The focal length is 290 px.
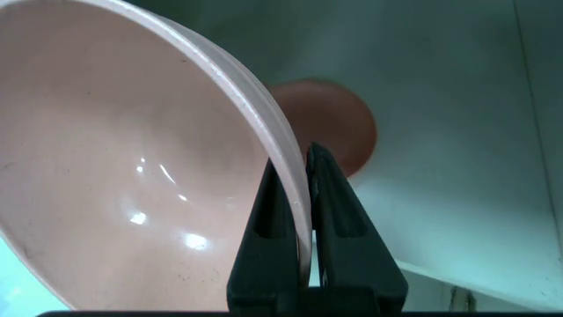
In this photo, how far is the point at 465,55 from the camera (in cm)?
33.7

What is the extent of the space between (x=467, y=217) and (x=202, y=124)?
0.746 feet

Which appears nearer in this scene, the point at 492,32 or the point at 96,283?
the point at 96,283

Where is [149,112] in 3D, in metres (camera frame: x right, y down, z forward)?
(-0.068, -0.024, 0.147)

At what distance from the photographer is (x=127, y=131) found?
153 millimetres

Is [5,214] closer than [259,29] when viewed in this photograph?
Yes

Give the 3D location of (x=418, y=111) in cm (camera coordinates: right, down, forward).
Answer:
(14.5, -5.1, 30.3)

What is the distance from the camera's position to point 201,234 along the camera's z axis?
0.16 metres

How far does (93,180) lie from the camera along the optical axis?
6.05 inches

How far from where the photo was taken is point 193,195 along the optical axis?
163 millimetres

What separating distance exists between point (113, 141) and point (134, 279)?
7.4 centimetres

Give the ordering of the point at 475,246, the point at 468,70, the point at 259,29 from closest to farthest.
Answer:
the point at 475,246 → the point at 468,70 → the point at 259,29

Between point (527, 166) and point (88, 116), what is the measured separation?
0.34 metres

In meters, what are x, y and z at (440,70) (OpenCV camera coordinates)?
(0.184, -0.102, 0.329)

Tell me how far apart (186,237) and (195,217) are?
1.2cm

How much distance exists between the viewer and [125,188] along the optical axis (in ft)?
0.53

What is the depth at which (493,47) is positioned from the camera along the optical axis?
33.6cm

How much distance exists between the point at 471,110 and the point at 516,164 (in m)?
0.07

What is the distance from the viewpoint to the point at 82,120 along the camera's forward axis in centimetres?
14.3

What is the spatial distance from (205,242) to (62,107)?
98mm

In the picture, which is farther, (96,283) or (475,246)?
(475,246)

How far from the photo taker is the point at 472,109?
294mm

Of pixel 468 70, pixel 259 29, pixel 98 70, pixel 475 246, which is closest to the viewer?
pixel 98 70
